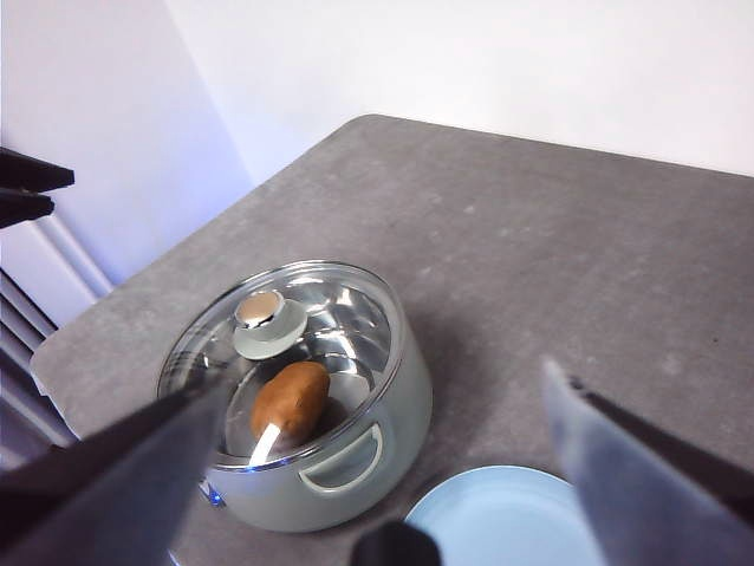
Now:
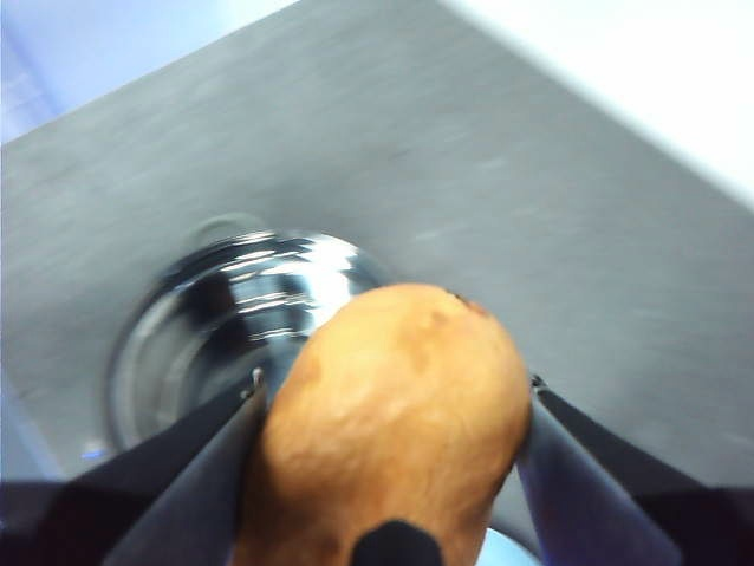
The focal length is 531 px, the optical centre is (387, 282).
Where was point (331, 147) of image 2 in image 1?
[335, 237]
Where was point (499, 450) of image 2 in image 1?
moved
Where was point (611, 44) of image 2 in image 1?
[536, 98]
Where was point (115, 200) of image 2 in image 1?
[174, 318]
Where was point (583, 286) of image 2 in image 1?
[564, 272]
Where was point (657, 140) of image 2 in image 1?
[604, 154]
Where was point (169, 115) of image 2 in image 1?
[211, 252]
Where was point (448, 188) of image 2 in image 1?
[433, 237]
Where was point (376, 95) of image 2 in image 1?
[365, 194]
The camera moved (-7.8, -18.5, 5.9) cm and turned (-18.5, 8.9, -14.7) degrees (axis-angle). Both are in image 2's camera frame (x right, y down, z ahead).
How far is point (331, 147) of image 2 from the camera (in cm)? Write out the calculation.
Match in image 1: (335, 237)
Lens distortion: small
With the camera's turn undone = (335, 237) rotated by (18.5, -8.9, 14.7) degrees = (280, 25)
Disparity in y = 25 - 147 = -122 px
Pixels from centre = 25 - 282 = -257 px
Depth = (focal length * move down - pixels from centre * move ahead) / disparity = (531 * (-18.5) - (-257) * 5.9) / (-122) = (-9823.5 - (-1516.3)) / (-122) = -8307.2 / (-122) = 68.1 cm
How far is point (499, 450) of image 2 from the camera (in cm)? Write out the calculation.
Match in image 1: it moved, so can't triangulate
Estimated depth ~ 9.9 cm
